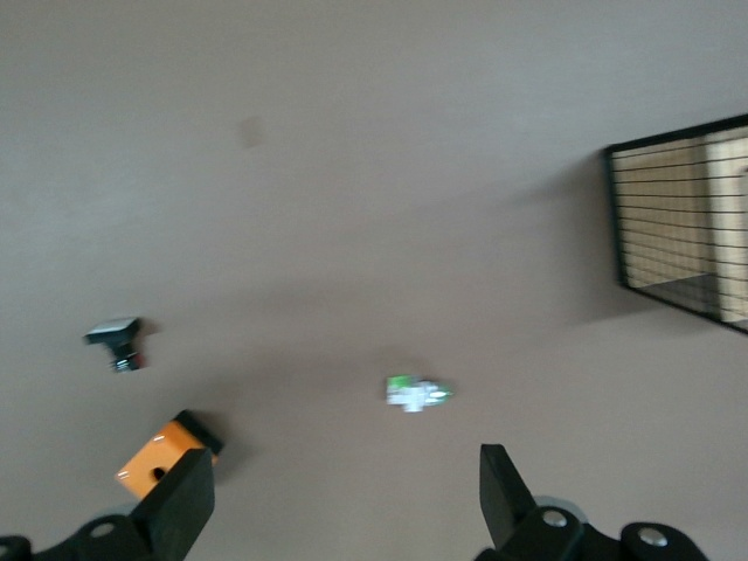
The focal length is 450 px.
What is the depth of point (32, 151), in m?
0.500
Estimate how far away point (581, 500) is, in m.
0.573
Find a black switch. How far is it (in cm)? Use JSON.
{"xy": [115, 339], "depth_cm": 50.8}
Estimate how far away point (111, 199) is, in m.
0.509
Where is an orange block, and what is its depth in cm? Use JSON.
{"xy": [158, 455], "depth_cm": 50.3}
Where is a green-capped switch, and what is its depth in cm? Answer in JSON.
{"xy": [415, 393], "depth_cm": 51.3}
